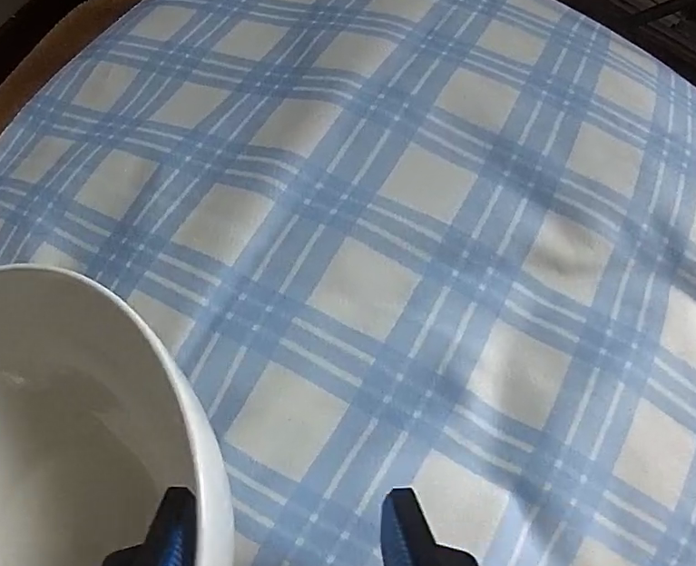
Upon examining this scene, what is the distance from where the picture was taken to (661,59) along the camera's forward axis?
0.727 m

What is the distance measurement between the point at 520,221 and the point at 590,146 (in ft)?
0.173

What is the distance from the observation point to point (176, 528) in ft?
0.295

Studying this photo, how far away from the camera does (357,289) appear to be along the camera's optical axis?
0.182 metres

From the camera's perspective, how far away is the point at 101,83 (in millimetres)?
254

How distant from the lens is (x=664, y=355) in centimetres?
17.6

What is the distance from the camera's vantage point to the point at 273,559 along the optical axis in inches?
5.67

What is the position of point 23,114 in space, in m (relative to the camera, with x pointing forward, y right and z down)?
(0.255, -0.170, -0.097)

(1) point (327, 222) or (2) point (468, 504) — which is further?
(1) point (327, 222)

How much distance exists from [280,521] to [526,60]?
217 mm

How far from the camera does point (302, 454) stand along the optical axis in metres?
0.158

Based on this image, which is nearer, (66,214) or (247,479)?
(247,479)

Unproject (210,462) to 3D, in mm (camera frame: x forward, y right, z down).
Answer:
(106, -27, 36)

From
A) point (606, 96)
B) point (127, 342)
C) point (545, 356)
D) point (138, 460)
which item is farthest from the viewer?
point (606, 96)

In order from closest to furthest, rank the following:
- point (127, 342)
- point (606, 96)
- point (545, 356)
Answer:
point (127, 342)
point (545, 356)
point (606, 96)

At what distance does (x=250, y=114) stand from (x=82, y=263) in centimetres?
9.1

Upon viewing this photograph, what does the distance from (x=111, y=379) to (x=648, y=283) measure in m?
0.183

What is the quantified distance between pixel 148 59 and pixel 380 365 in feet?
0.646

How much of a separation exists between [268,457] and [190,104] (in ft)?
0.525

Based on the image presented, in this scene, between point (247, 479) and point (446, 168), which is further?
point (446, 168)

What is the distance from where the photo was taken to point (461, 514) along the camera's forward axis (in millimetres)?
150

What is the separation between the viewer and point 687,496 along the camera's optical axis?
155 millimetres

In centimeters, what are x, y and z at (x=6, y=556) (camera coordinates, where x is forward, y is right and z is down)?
(13.8, -10.8, 8.4)
